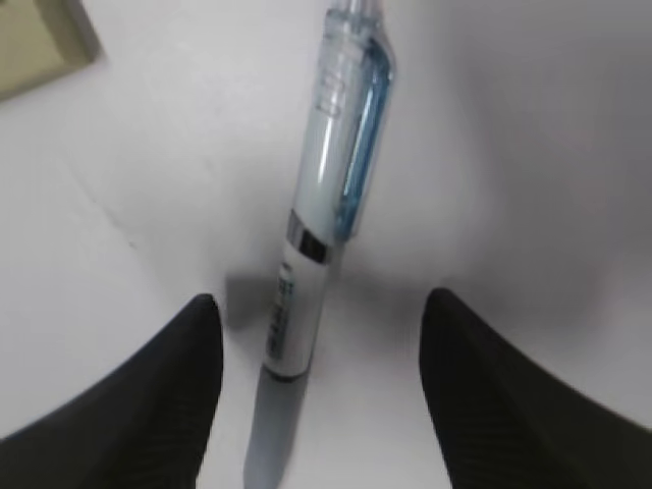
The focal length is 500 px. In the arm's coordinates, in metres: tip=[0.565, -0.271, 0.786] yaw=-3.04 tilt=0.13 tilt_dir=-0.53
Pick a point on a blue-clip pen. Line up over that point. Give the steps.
Blue-clip pen: at (326, 204)
Going straight down, the gripper lands at: (323, 330)
Error right in the image ≈ 0.001 m
Error up in the image ≈ 0.033 m
Image right, in the arm's axes = (cos(yaw), sin(yaw)) = (cos(-3.04), sin(-3.04)) = (-0.995, -0.101)
Image up, in the arm's axes = (-sin(yaw), cos(yaw)) = (0.101, -0.995)
Move = error right · image right + error up · image up = 0.001 · (-0.995, -0.101) + 0.033 · (0.101, -0.995) = (0.002, -0.033) m
Goal = tip + move = (0.565, -0.271) + (0.002, -0.033) = (0.567, -0.304) m
Length of the move = √(0.002² + (-0.033)²) = 0.033 m
Lined up to begin with (within 0.02 m)? 0.033 ≥ 0.02, so no
